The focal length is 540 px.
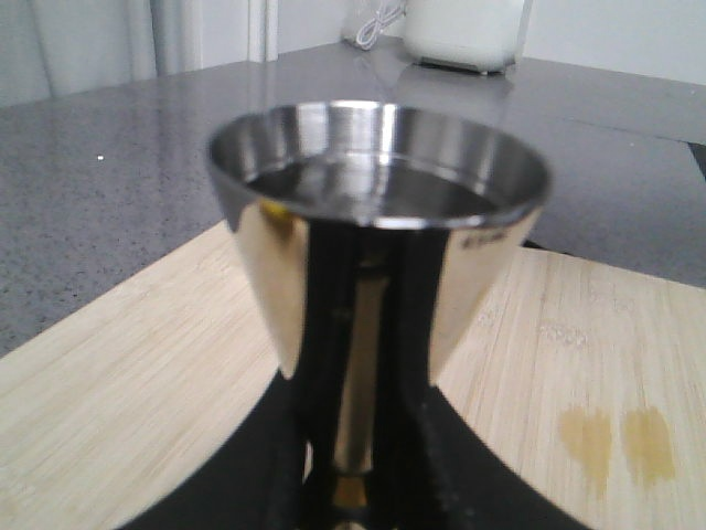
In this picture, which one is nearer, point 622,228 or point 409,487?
point 409,487

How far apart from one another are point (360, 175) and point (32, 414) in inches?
5.66

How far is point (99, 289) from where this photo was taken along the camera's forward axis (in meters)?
0.27

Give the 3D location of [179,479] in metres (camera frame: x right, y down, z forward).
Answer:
(-0.051, 0.069, 0.161)

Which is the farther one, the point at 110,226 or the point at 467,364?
the point at 110,226

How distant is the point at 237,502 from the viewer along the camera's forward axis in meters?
0.06

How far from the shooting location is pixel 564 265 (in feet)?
1.00

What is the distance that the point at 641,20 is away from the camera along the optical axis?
43.57 inches

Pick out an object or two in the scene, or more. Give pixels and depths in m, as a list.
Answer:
- jigger (375, 221): 0.057 m

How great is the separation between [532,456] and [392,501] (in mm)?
130

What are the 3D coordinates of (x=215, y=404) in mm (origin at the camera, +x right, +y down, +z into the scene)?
(-47, 56, 187)

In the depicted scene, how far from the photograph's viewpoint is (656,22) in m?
1.10

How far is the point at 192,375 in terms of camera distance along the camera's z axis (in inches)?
7.82

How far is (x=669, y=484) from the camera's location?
0.579 feet

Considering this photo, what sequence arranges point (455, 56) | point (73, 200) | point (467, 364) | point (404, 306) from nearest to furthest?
point (404, 306) → point (467, 364) → point (73, 200) → point (455, 56)

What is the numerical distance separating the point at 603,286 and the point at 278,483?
262 mm

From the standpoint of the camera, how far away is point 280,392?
8.7 centimetres
